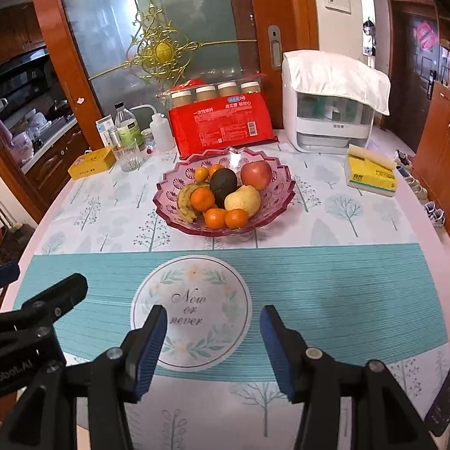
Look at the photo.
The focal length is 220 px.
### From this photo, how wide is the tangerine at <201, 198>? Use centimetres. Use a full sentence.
Measured across, the tangerine at <201, 198> comes to 4.6 centimetres.

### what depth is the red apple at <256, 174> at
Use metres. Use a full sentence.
Seen from the camera, the red apple at <256, 174> lies at a depth of 0.415 metres.

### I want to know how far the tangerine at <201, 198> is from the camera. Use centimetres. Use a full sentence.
The depth of the tangerine at <201, 198> is 40.2 centimetres.

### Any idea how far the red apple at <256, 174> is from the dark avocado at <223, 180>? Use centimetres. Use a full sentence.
The straight-line distance between the red apple at <256, 174> and the dark avocado at <223, 180> is 6.7 centimetres.

